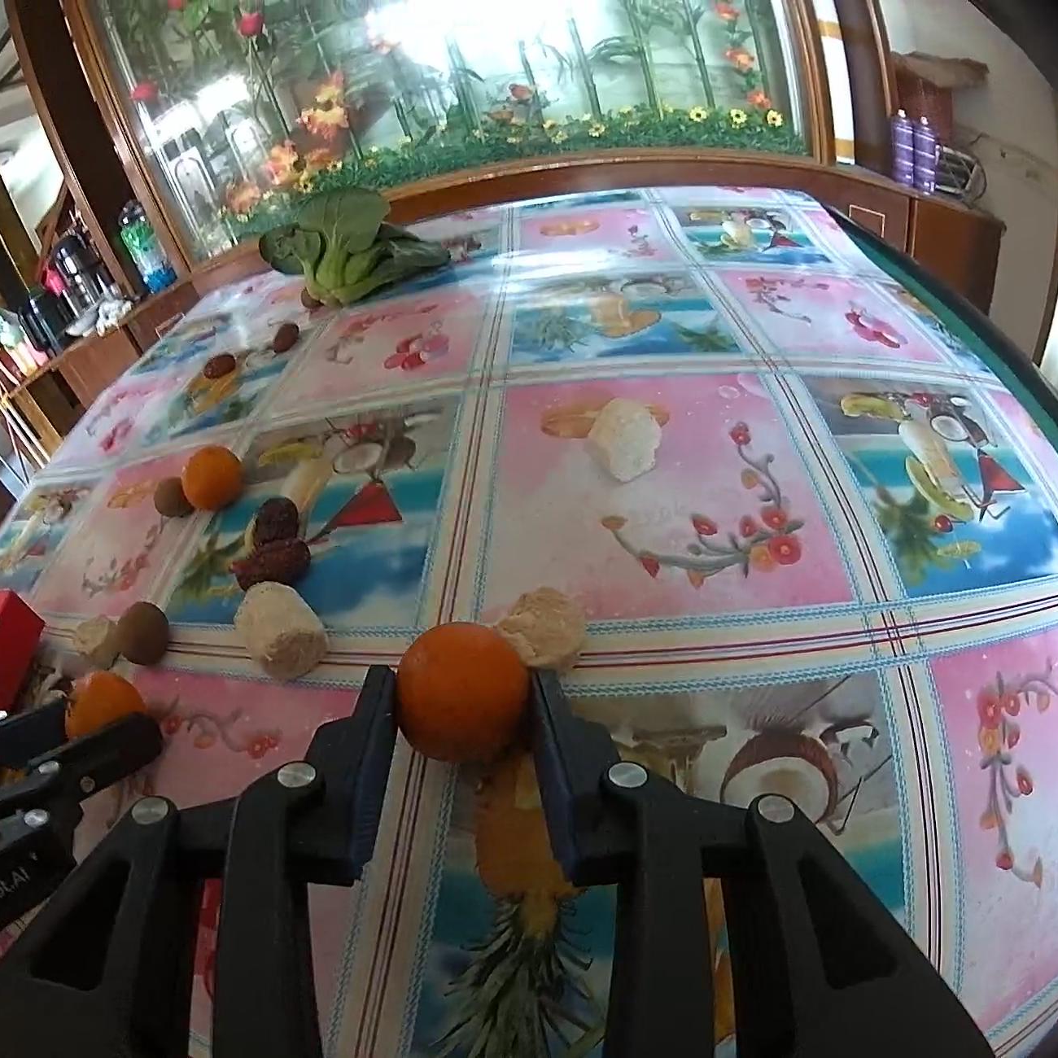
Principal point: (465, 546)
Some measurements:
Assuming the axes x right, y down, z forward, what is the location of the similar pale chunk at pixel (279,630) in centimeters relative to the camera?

(-5.4, 2.4, 14.1)

